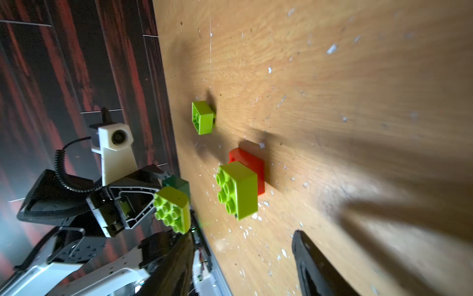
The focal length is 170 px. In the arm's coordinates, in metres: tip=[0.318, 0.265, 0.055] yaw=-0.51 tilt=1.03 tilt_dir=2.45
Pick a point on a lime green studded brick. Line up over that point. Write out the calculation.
Lime green studded brick: pixel (237, 180)
Going straight down, the gripper lands at: (298, 211)
Offset right in the image: about -0.028 m
Offset up in the image: about 0.019 m
Image right, in the arm's axes = (cos(yaw), sin(yaw)) = (cos(-0.51), sin(-0.51)) = (0.873, -0.488)
Image up, in the arm's axes = (-sin(yaw), cos(yaw)) = (0.488, 0.873)
Move = offset right * image right + offset up * image up = -0.028 * (0.873, -0.488) + 0.019 * (0.488, 0.873) = (-0.015, 0.030) m
Target = tip + move = (0.318, 0.265) + (-0.015, 0.030) = (0.303, 0.295) m
Length of the move = sqrt((-0.015)^2 + 0.030^2) = 0.034 m
Already lined up (within 0.02 m)? 0.034 >= 0.02, so no
